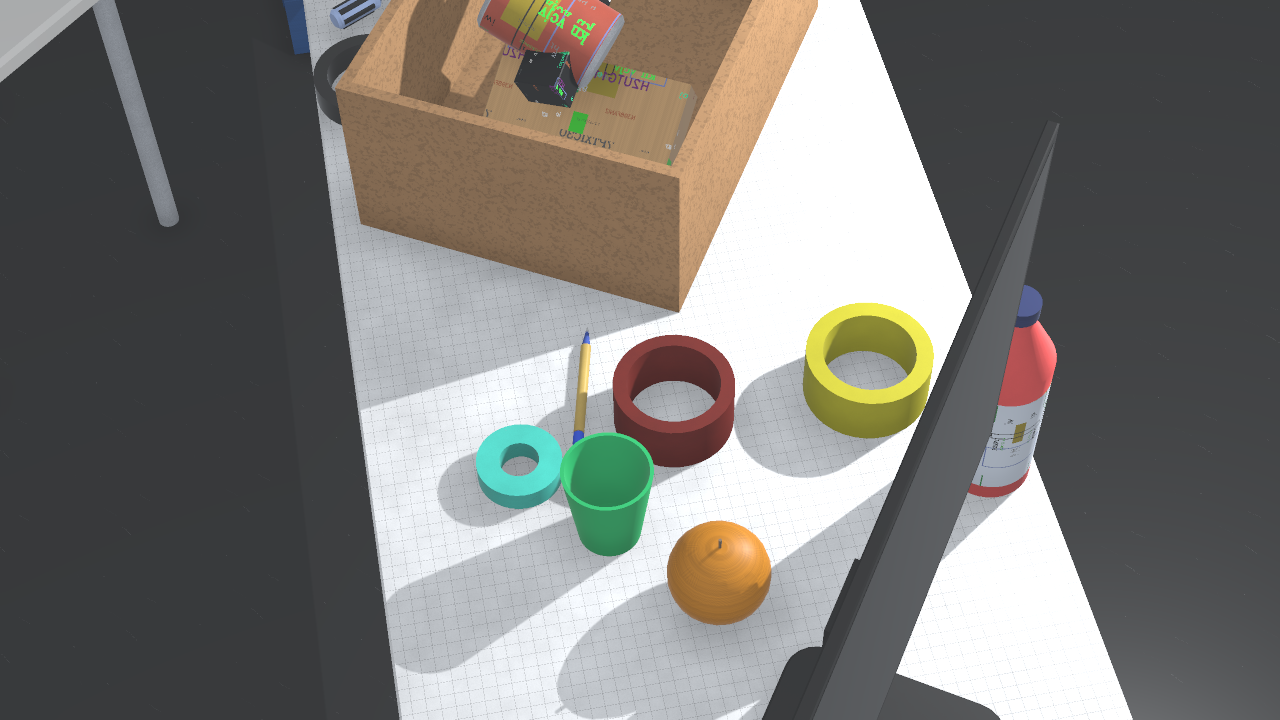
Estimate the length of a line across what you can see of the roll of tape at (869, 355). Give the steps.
Actual size ≈ 11.4 cm
Opposite edges: (860, 437), (875, 303)
Size in pixels = √((875 − 860)² + (437 − 303)²) = 135 px
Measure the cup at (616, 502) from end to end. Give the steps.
Actual size ≈ 9.4 cm
Opposite edges: (594, 434), (631, 548)
Size in pixels = √((631 − 594)² + (548 − 434)²) = 120 px
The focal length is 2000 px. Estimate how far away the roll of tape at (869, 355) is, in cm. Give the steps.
Distance from the camera = focal length × actual size ÷ size in pixels = 2000 × 11.4 ÷ 135 = 168.9 cm
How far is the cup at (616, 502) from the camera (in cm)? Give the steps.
Distance from the camera = focal length × actual size ÷ size in pixels = 2000 × 9.4 ÷ 120 = 156.7 cm
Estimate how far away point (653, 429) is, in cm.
157.9
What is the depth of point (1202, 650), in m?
2.375
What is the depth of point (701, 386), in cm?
166.0
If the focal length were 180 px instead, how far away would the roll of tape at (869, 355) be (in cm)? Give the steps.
Distance from the camera = focal length × actual size ÷ size in pixels = 180 × 11.4 ÷ 135 = 15.2 cm
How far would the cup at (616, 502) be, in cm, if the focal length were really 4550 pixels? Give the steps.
Distance from the camera = focal length × actual size ÷ size in pixels = 4550 × 9.4 ÷ 120 = 356.4 cm
